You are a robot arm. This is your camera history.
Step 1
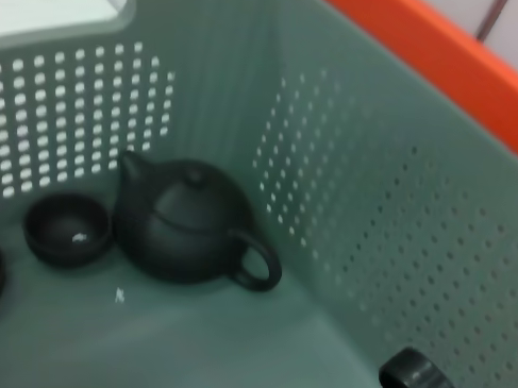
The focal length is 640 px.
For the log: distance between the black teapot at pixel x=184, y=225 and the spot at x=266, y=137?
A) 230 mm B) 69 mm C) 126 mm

B

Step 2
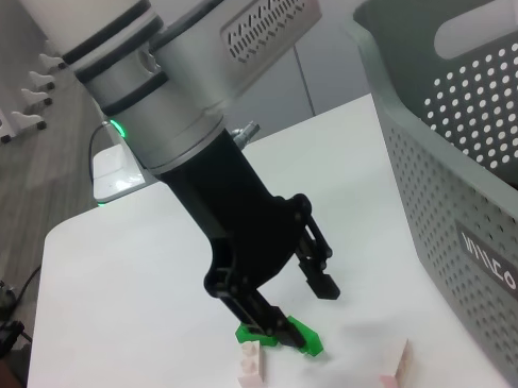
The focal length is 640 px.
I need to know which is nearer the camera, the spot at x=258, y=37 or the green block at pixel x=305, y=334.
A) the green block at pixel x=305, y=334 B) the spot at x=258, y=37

B

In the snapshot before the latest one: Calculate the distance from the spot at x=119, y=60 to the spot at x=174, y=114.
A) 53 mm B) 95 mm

A

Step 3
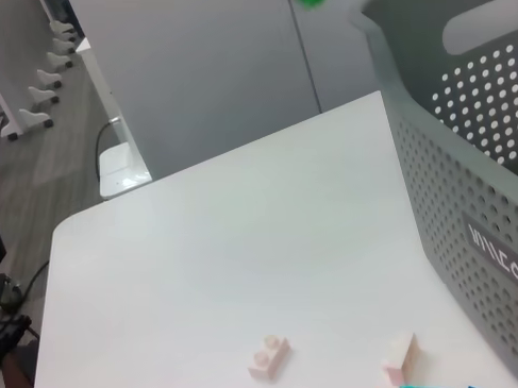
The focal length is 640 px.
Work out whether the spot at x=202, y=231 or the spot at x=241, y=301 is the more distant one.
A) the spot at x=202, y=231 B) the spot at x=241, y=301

A

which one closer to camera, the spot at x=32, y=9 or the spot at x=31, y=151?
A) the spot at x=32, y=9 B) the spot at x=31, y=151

B

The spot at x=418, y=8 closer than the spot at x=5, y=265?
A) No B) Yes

B

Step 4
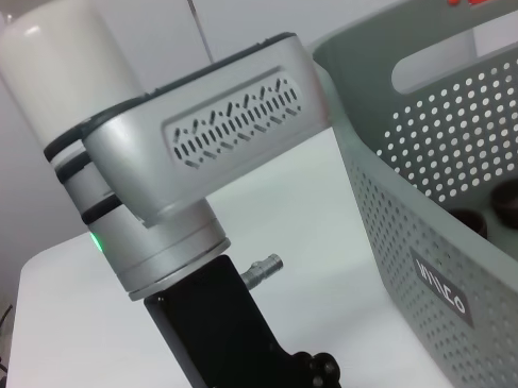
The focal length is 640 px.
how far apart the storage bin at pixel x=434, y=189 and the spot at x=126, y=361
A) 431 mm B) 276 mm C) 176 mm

B

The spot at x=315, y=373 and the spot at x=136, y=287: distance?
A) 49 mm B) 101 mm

B

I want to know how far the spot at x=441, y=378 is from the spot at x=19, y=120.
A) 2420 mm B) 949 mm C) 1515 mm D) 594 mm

D

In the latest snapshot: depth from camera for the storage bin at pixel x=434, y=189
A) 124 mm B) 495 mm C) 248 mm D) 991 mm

B

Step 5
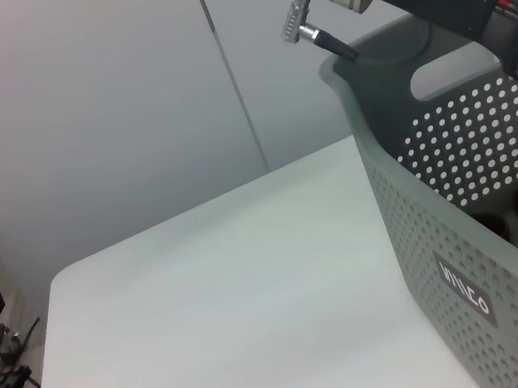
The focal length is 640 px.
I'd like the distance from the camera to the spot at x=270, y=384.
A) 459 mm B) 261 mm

A

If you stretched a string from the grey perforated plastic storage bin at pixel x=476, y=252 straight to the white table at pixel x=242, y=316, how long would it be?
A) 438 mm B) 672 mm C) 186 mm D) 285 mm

D

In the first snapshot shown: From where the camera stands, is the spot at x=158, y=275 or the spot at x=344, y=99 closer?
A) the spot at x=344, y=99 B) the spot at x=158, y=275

A

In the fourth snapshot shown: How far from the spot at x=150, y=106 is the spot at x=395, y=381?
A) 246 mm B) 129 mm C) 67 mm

A

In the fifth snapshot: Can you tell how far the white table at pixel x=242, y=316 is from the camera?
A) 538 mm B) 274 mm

A

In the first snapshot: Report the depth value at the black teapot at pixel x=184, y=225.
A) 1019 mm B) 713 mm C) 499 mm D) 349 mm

D

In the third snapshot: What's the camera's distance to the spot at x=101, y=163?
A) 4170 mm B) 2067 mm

B

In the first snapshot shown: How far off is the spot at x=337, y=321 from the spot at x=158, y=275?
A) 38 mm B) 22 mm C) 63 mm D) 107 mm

D

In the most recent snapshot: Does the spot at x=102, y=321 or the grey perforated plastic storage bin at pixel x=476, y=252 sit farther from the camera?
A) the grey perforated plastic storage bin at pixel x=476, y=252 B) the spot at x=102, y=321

B

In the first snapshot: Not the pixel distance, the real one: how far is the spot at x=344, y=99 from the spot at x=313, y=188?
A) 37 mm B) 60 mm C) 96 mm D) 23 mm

B

